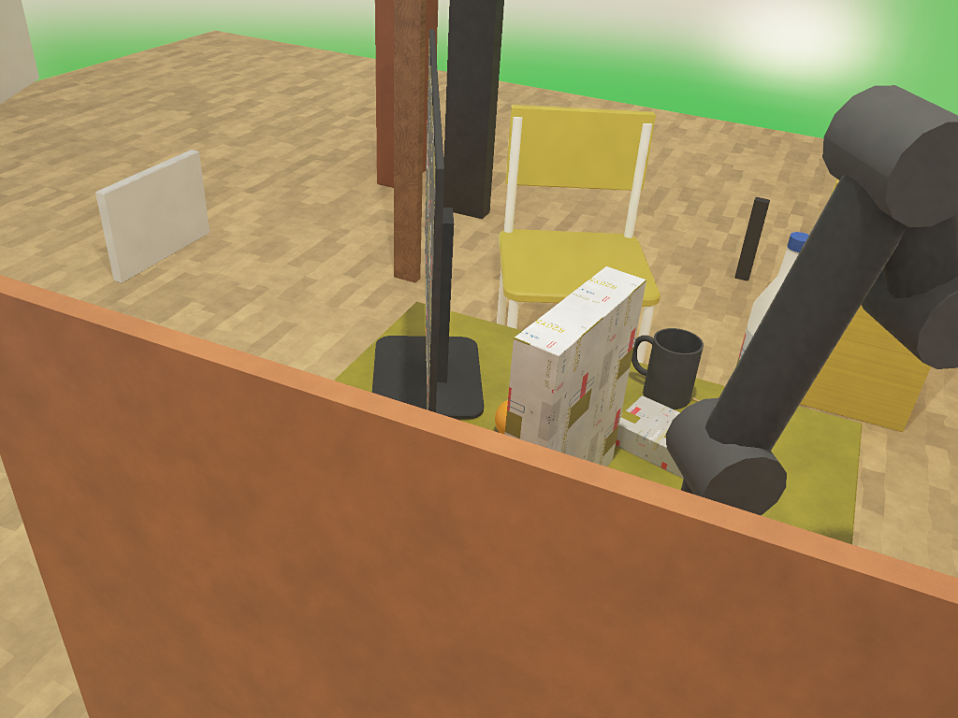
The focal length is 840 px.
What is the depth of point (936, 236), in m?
0.739
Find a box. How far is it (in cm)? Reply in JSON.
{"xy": [576, 368], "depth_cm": 93.4}
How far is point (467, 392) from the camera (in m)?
1.291
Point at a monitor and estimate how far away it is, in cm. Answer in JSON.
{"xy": [410, 351], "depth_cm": 137.8}
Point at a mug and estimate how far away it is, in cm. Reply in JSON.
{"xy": [670, 366], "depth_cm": 125.9}
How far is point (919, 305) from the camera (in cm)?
77.6
